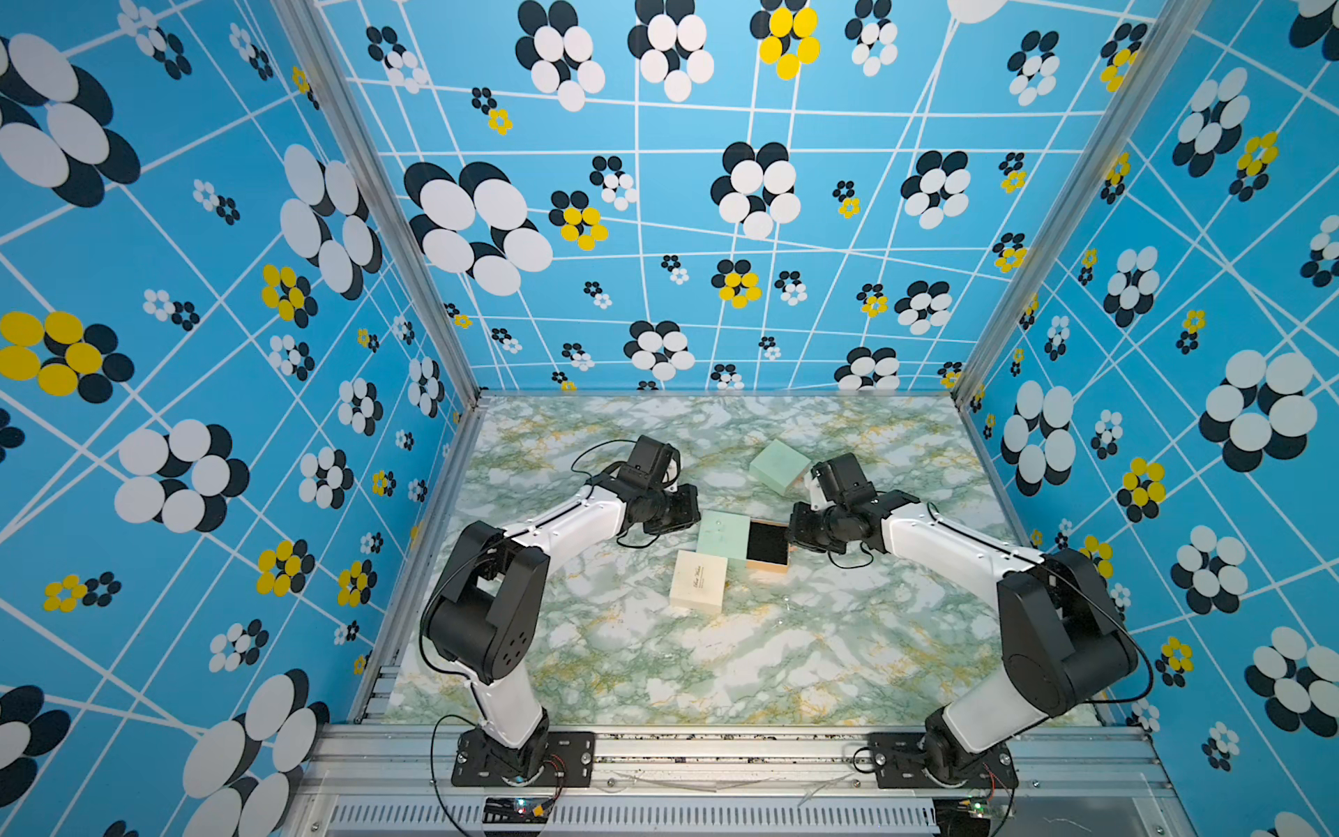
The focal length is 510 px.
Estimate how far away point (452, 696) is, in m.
0.813
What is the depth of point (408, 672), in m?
0.836
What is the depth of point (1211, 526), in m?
0.680
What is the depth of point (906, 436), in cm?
114.7
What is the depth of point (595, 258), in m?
1.000
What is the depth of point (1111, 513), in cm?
83.2
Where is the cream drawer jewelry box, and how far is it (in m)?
(697, 580), 0.894 m
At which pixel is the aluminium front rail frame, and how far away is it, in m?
(380, 780), 0.742 m
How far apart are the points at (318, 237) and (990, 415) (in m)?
1.330
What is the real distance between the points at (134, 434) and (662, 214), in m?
0.780
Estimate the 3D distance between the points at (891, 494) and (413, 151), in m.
0.924
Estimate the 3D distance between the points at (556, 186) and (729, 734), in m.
0.955
